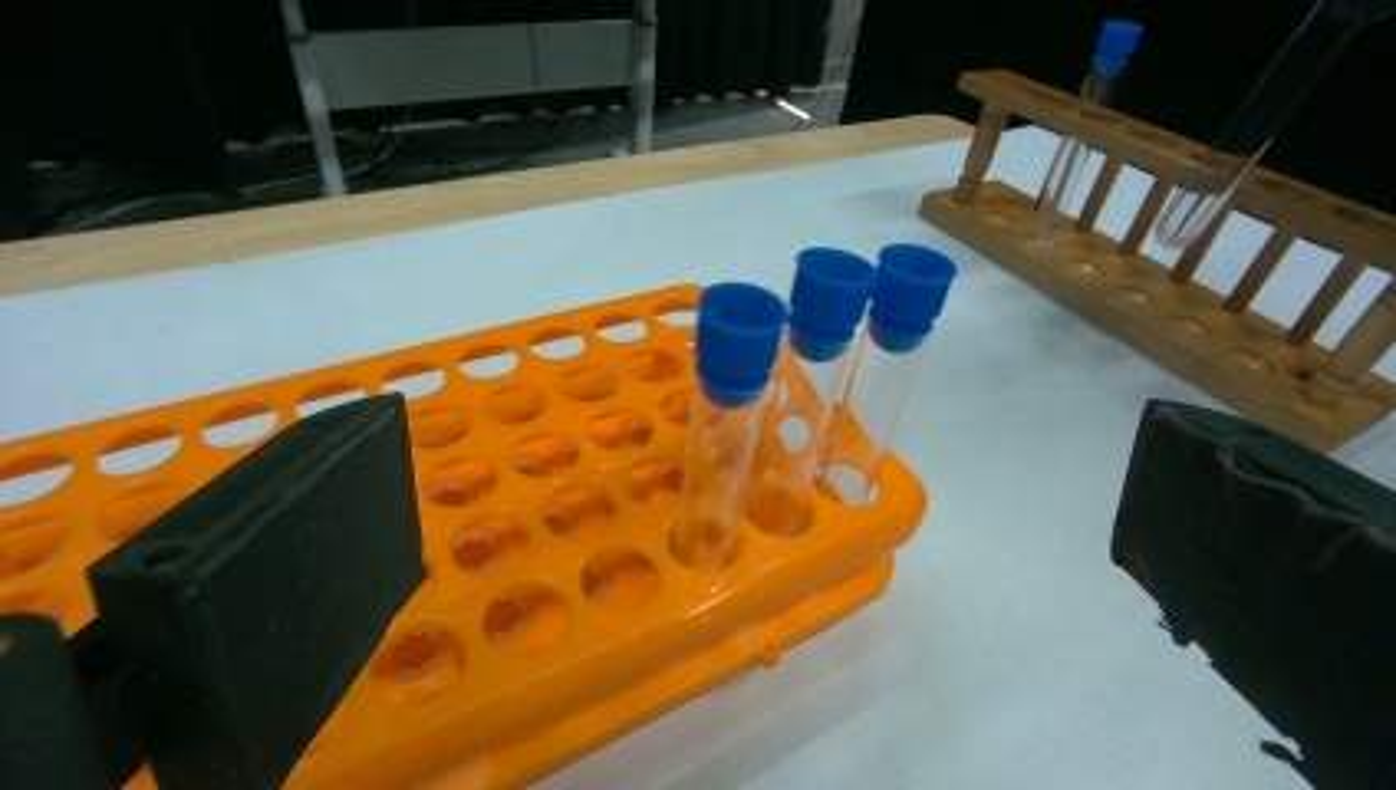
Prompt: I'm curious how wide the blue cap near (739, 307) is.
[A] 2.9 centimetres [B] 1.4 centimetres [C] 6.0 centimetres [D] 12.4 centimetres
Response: [B]

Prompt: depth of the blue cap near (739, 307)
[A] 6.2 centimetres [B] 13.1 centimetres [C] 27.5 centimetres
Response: [B]

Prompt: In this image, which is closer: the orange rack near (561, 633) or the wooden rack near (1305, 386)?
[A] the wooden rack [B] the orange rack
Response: [B]

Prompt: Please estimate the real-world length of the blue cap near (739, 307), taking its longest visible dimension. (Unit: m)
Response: 0.023 metres.

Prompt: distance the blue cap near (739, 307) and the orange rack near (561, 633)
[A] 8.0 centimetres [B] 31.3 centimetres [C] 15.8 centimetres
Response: [A]

